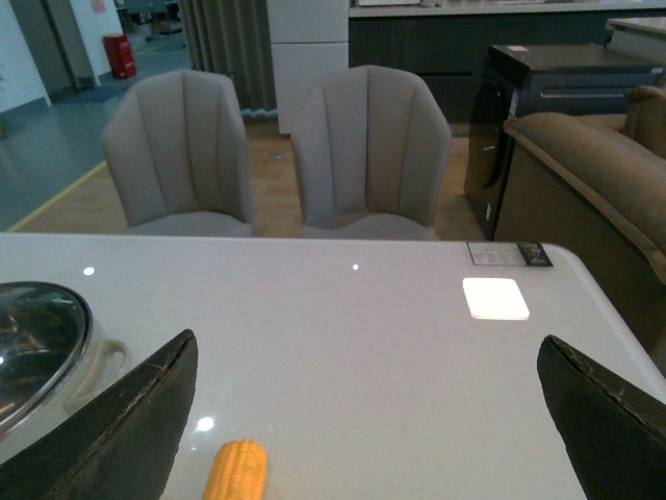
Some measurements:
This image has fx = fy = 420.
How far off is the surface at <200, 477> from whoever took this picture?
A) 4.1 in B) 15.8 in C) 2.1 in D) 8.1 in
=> B
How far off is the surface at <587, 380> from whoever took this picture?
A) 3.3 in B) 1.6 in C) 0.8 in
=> A
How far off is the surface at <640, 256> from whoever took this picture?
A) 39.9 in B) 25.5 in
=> A
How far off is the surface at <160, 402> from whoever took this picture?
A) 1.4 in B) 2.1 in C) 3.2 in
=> C
